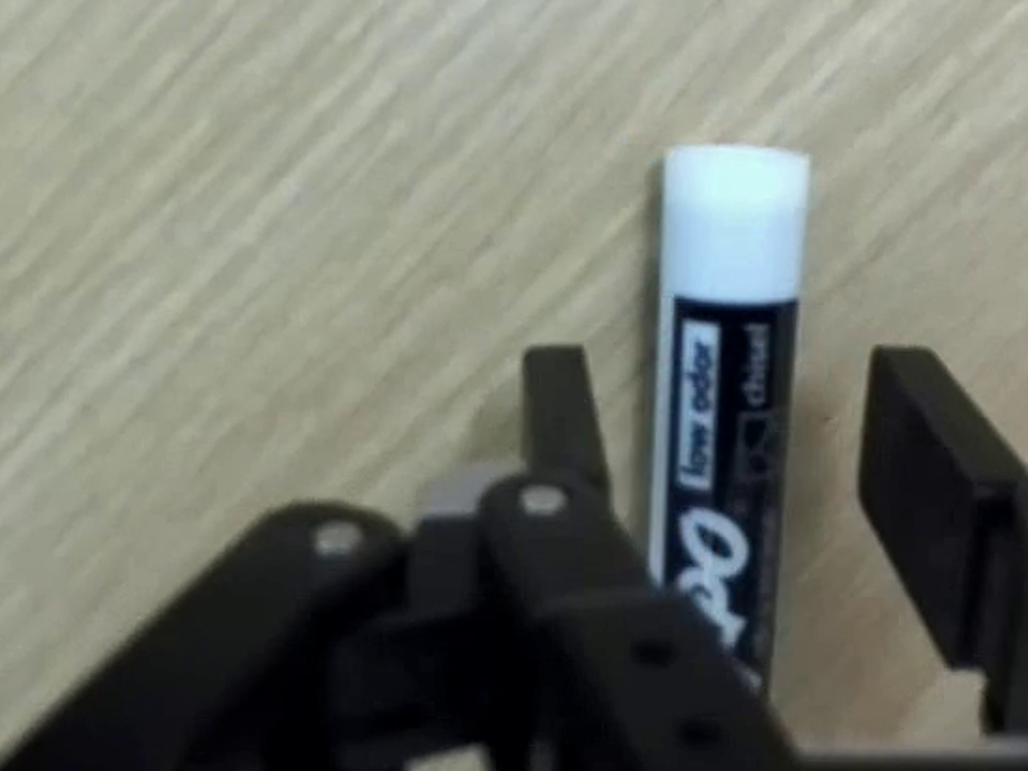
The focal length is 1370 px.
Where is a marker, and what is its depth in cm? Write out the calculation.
Position in the image: (734, 186)
Edges: (656, 412), (789, 417)
Size in pixels = sqrt((789 - 656)^2 + (417 - 412)^2) = 133 px
True size ≈ 1.7 cm
Depth = focal length * true size / size in pixels = 1370 * 1.7 / 133 = 17.5 cm
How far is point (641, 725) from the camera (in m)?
0.089
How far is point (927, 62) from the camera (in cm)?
18.4
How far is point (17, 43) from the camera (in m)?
0.174
